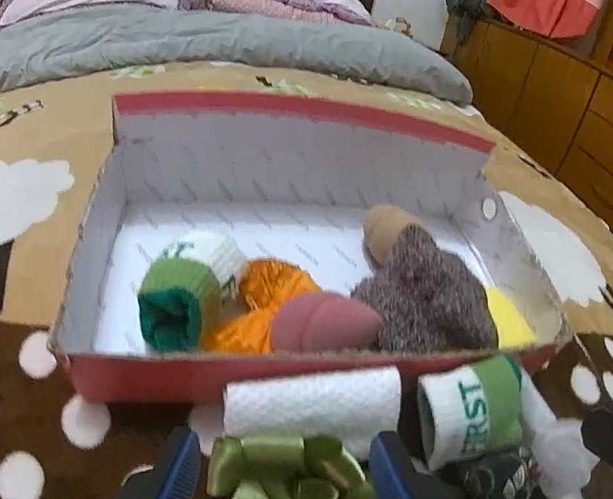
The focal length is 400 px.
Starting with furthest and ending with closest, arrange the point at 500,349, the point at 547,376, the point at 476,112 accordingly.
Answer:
the point at 476,112, the point at 547,376, the point at 500,349

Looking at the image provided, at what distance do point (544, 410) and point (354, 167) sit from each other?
0.208m

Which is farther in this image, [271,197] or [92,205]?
[271,197]

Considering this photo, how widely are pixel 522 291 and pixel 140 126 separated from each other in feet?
0.928

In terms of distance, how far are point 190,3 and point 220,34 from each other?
2.074ft

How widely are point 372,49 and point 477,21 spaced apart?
136.6cm

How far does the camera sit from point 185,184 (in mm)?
283

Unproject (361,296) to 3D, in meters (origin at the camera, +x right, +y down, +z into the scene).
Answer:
(0.030, 0.025, 0.214)

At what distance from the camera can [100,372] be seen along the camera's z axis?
0.486 feet

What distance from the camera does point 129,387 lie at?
16.1 cm

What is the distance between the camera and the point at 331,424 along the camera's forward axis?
0.155 meters

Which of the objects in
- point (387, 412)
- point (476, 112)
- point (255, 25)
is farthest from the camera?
point (476, 112)

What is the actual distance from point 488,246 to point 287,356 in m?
0.214

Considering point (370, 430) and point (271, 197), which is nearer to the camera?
point (370, 430)

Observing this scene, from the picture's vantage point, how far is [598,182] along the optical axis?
1.187 metres

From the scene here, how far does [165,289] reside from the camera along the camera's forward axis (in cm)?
17.4

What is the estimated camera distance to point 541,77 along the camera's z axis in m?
1.407

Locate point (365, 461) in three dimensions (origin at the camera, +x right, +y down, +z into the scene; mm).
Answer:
(29, 98, 167)

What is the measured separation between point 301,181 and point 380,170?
6.0cm

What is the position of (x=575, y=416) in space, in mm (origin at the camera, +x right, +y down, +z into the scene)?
(189, 102, 212)

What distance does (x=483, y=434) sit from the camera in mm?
155

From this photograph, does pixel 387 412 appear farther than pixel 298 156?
No

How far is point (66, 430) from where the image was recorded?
153mm
